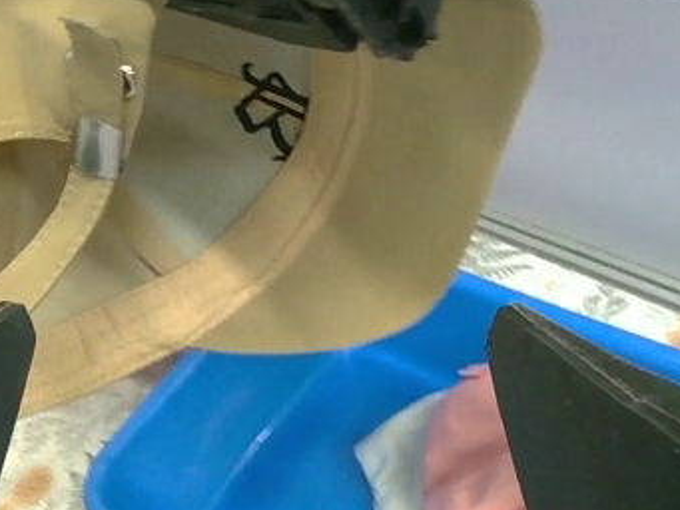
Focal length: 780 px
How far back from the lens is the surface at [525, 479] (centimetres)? 13.6 centimeters
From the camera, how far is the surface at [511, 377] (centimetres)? 14.3 centimeters
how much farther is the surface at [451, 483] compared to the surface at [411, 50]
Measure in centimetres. 31.9 centimeters
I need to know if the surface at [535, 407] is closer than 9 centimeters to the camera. Nope
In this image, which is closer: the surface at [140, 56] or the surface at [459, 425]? The surface at [140, 56]
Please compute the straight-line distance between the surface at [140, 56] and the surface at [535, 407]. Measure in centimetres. 15.6 centimeters
